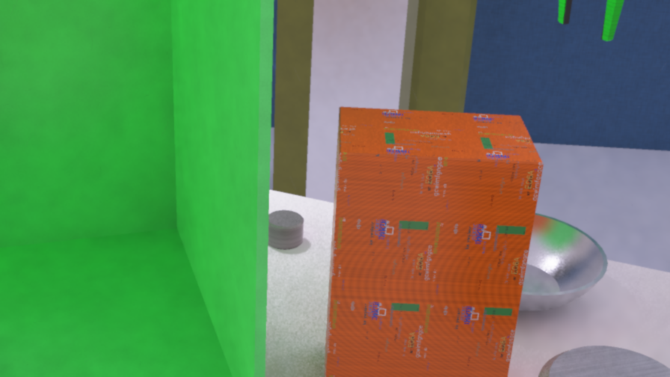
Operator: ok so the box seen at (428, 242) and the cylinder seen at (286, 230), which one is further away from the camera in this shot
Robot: cylinder
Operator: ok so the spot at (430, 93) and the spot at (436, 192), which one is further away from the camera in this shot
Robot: spot at (430, 93)
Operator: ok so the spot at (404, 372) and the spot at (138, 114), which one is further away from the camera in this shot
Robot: spot at (138, 114)
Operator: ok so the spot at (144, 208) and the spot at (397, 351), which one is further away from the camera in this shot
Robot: spot at (144, 208)
